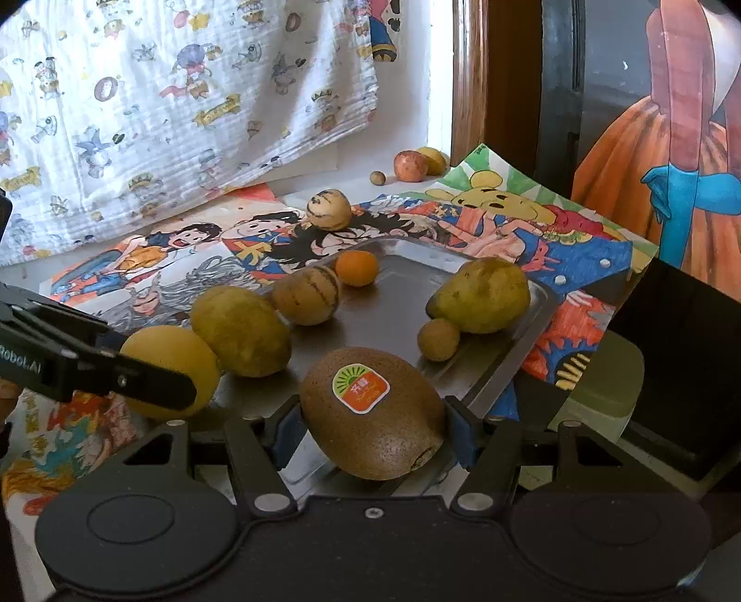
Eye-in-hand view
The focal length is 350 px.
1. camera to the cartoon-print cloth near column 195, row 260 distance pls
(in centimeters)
34.7 cm
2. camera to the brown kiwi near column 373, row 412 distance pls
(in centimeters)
11.5 cm
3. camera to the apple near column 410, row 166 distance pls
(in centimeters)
57.3 cm
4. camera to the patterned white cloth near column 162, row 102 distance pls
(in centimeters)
32.6 cm
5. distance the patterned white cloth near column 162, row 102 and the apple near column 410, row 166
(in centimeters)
42.3 cm
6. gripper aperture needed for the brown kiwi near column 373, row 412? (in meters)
0.056 m
